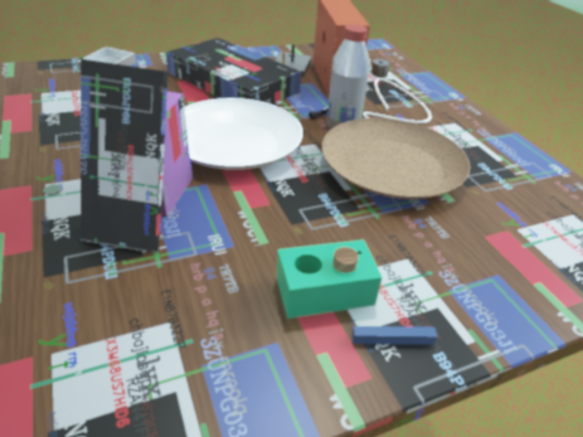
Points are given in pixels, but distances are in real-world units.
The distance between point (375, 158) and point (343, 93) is 0.105 m.
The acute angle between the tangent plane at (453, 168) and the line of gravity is 60 degrees.
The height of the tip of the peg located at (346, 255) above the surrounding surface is 0.011 m.
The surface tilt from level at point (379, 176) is 0 degrees.
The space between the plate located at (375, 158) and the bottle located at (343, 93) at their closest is 0.009 m.
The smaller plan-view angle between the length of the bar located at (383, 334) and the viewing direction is 88 degrees.
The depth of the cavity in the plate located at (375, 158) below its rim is 0.020 m.
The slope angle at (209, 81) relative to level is 89 degrees.
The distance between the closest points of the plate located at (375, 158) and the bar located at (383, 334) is 0.180 m.
